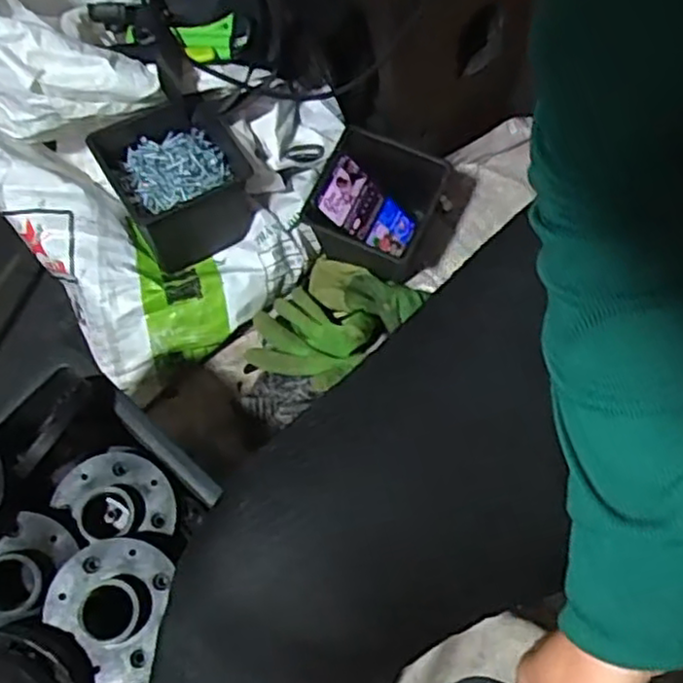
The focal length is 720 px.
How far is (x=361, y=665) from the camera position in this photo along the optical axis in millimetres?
373

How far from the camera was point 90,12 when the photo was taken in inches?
31.08

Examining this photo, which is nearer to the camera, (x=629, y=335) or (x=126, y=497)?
(x=629, y=335)

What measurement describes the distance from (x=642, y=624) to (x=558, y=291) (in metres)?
0.164

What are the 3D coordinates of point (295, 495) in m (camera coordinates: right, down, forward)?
(-0.022, 0.075, 0.352)

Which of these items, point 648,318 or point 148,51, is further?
point 148,51

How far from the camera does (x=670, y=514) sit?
0.340 meters

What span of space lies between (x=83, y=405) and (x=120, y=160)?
32.0 cm

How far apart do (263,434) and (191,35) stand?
43.3 cm

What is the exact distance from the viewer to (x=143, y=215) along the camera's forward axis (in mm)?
734

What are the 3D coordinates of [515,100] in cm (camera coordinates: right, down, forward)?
(22.1, -30.6, 92.0)

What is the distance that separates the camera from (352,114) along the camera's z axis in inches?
36.88

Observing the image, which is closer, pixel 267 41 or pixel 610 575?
pixel 610 575

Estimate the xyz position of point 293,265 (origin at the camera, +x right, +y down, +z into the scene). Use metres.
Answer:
(-0.056, -0.088, 0.839)

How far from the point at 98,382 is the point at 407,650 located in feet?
1.124

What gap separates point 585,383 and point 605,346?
2.2cm

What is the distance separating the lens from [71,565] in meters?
0.513

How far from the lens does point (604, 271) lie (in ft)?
1.053

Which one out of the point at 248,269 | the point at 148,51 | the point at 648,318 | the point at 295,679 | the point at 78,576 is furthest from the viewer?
the point at 248,269

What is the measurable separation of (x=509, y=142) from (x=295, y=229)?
0.985ft

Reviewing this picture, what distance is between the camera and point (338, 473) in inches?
14.33

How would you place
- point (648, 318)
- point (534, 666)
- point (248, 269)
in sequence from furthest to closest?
point (248, 269) > point (534, 666) > point (648, 318)

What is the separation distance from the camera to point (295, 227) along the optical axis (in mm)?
833
